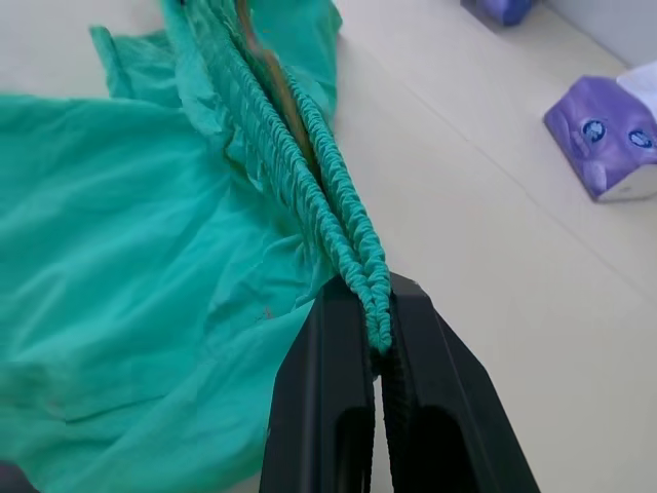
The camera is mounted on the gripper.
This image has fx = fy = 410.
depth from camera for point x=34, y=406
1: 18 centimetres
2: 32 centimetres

1

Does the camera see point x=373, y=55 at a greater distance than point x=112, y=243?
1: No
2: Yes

2

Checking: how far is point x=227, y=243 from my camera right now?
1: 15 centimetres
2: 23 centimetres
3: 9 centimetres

2

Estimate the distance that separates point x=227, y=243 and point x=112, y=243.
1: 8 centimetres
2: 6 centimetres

2

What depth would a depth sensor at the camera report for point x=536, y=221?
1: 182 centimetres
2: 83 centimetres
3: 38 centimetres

3

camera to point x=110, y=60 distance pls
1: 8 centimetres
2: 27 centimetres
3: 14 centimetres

2

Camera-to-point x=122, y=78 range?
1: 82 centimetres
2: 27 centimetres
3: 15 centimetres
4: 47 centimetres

2

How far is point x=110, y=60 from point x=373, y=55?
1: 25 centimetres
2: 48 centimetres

1

